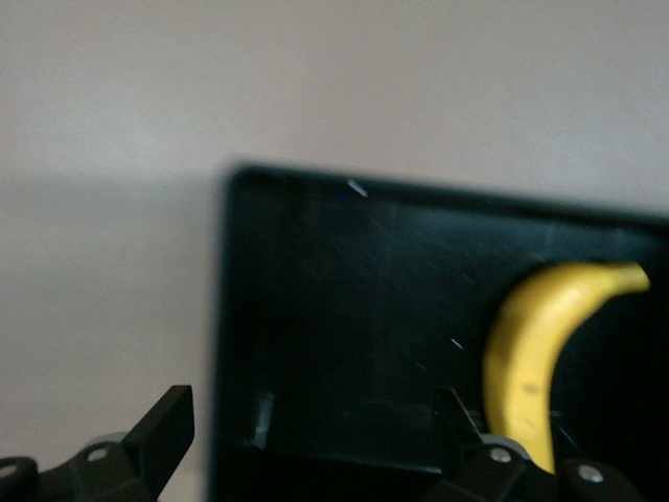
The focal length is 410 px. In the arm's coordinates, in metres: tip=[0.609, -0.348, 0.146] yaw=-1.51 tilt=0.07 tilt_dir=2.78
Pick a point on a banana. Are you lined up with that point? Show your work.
Banana: at (545, 309)
Where the gripper would land: (330, 308)
Offset right in the picture: about 0.143 m
Offset up in the picture: about 0.009 m
Picture right, in the arm's axes = (cos(yaw), sin(yaw)) = (cos(-1.51), sin(-1.51)) = (0.061, -0.998)
Picture up, in the arm's axes = (-sin(yaw), cos(yaw)) = (0.998, 0.061)
Move = offset right * picture right + offset up * picture up = 0.143 * (0.061, -0.998) + 0.009 * (0.998, 0.061) = (0.018, -0.142) m
Target = tip + move = (0.609, -0.348) + (0.018, -0.142) = (0.627, -0.490) m
Distance to move = sqrt(0.018^2 + (-0.142)^2) = 0.143 m
Lined up (within 0.02 m)? 0.143 >= 0.02, so no
